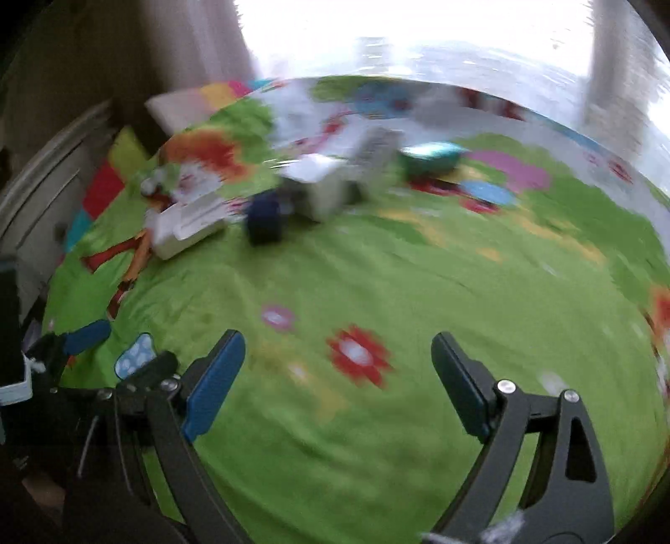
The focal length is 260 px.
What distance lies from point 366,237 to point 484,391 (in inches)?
5.76

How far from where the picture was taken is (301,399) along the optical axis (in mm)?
124

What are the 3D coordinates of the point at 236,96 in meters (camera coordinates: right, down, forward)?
(-0.162, -0.263, 0.324)

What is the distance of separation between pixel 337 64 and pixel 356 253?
1.270 ft

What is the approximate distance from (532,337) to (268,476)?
0.173m

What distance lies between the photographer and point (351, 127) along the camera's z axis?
1.080 feet

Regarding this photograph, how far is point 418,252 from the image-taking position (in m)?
0.181

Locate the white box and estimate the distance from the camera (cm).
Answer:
(184, 226), 21.4 cm

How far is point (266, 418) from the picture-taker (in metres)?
0.117

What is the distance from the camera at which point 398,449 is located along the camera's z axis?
0.328ft

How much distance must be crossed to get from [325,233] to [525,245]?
167 mm

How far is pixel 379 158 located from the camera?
206 millimetres

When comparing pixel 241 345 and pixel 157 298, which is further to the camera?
pixel 157 298

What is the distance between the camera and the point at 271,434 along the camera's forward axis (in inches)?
4.38

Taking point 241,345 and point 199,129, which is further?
point 199,129

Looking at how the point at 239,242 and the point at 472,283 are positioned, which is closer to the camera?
the point at 472,283

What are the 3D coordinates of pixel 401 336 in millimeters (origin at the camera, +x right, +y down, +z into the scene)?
(36, 43, 142)

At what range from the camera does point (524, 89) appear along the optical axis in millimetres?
245
